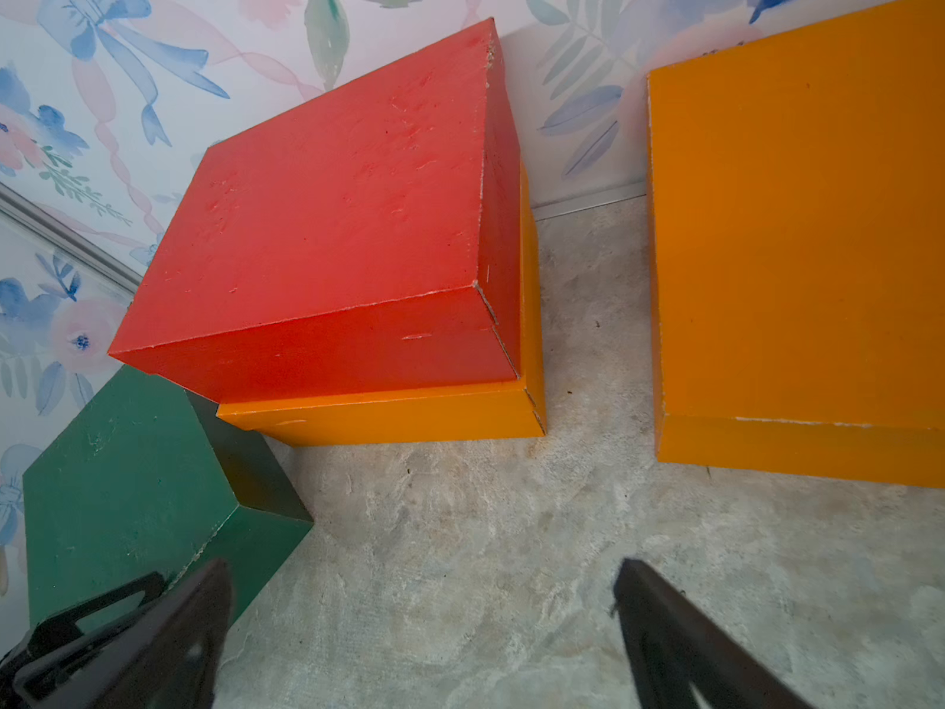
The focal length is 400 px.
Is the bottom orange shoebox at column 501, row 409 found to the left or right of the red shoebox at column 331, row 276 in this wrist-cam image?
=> right
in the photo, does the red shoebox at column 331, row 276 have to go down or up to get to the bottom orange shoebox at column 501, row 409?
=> down
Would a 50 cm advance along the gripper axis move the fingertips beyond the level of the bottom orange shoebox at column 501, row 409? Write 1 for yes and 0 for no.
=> 1
